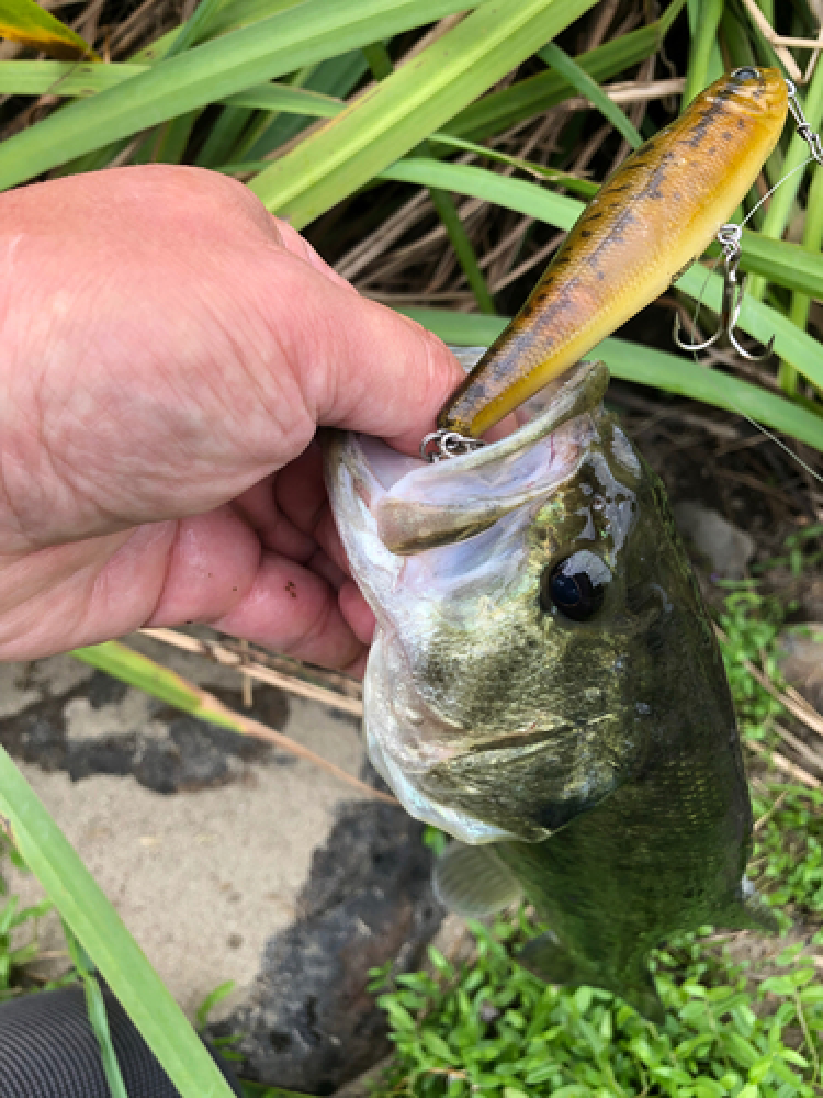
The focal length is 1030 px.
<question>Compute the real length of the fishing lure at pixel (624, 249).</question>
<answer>105 mm</answer>
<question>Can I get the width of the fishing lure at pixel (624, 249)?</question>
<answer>22 mm</answer>
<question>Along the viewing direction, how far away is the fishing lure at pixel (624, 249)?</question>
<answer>208 mm</answer>
